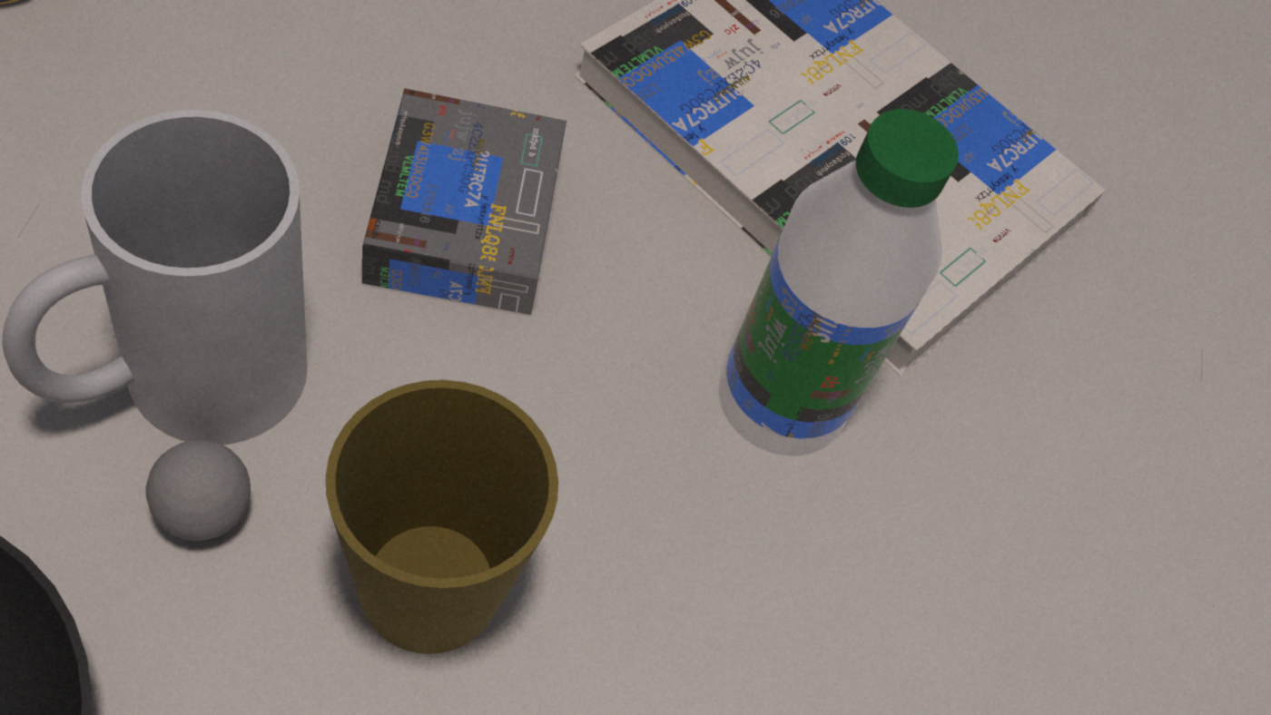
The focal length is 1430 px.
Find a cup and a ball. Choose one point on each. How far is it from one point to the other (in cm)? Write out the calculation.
Cup: pixel (438, 508), depth ≈ 51.8 cm
Ball: pixel (198, 490), depth ≈ 48.7 cm
Difference across the image ≈ 7.9 cm
Depth difference = 51.8 - 48.7 = 3.1 cm
Total distance = sqrt(difference across the image^2 + depth difference^2) = sqrt(7.9^2 + 3.1^2) = 8.5 cm
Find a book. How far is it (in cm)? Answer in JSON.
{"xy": [810, 115], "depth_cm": 64.4}
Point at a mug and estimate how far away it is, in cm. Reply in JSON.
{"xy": [185, 321], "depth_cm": 46.2}
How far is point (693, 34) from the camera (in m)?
0.658
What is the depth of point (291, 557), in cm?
51.6
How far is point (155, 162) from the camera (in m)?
0.484
